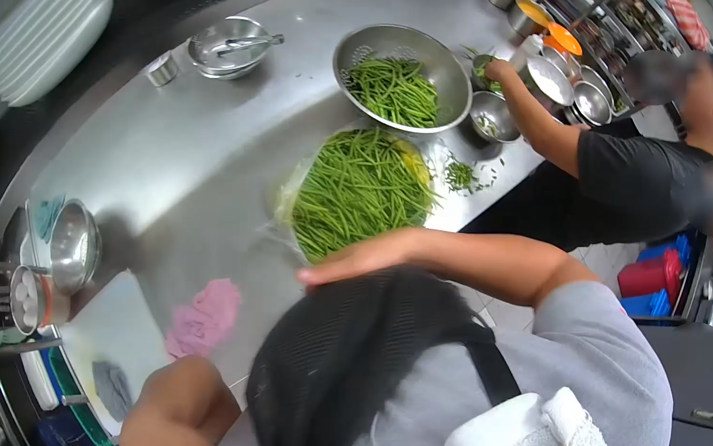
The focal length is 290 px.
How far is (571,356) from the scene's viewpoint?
0.148 m

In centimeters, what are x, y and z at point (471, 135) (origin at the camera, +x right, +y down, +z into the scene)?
(31.0, -24.4, 73.4)

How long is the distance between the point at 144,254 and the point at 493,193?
92.1cm

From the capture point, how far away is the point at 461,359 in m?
0.196

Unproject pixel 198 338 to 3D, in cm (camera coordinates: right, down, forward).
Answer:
(-35.3, 24.6, 54.1)

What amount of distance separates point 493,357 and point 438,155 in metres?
0.562

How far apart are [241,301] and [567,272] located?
1.990 ft

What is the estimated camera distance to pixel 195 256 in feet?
1.913

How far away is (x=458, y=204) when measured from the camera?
27.79 inches

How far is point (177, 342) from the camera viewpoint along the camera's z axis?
53.1cm

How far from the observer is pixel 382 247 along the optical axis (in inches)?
11.97

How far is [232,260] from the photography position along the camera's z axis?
23.53 inches

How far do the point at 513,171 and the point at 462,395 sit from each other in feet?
2.422

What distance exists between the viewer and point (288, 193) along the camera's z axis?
55.3 centimetres

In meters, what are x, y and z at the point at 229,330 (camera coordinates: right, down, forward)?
(-0.282, 0.229, 0.568)

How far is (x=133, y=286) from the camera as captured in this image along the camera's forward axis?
1.818 ft
